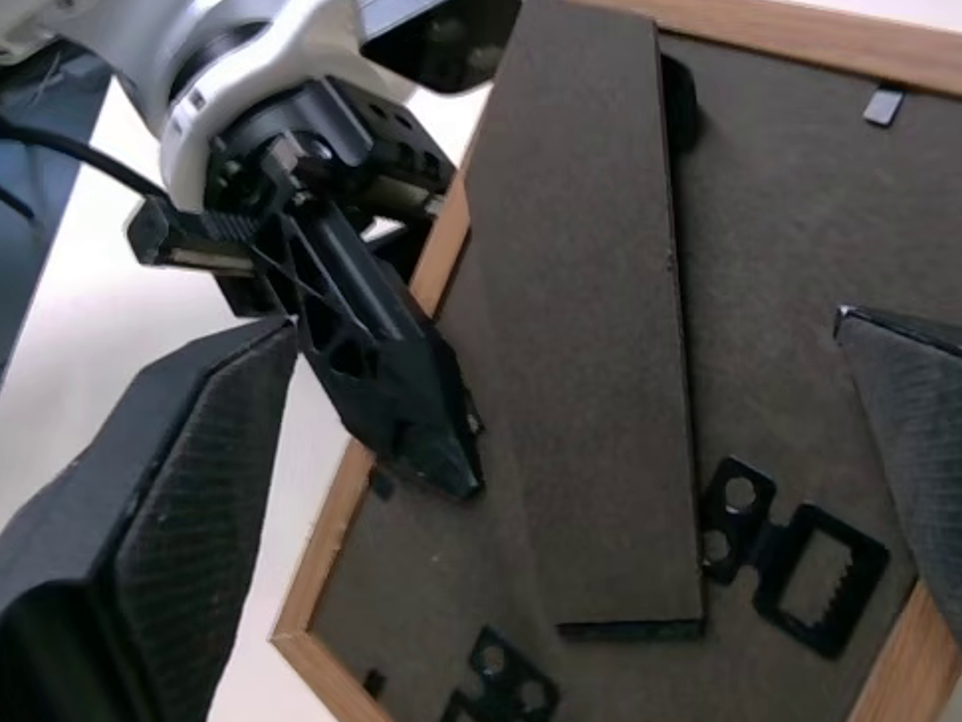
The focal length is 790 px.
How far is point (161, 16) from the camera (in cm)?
20.5
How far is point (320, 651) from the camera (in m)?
0.159
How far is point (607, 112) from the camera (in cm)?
13.1
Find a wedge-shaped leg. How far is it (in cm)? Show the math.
Pixel: (588, 322)
Edge pixels: (538, 1), (590, 621)
Size in pixels = √((590 - 538)² + (621 - 1)²) = 622 px
Physical size ≈ 10.6 cm
Distance = focal length · physical size / size in pixels = 790 · 10.6 / 622 = 13.5 cm
